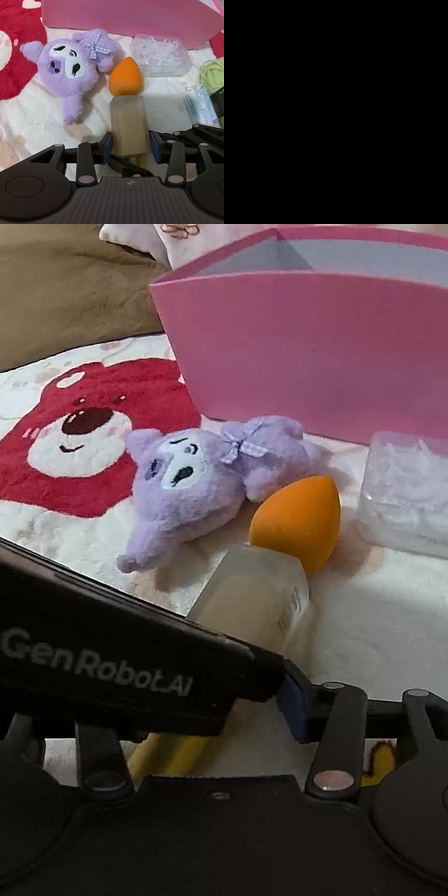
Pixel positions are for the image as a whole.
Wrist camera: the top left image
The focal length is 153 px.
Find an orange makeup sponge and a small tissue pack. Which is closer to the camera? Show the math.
Orange makeup sponge: pixel (125, 80), depth ~ 16.6 cm
Small tissue pack: pixel (199, 104), depth ~ 20.9 cm
Depths: 16.6 < 20.9
Closer: orange makeup sponge
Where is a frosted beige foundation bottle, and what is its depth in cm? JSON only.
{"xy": [128, 129], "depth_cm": 14.7}
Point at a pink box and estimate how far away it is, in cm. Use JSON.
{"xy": [124, 6], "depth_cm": 16.5}
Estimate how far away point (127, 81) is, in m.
0.167
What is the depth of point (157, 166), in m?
0.171
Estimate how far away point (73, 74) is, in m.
0.142
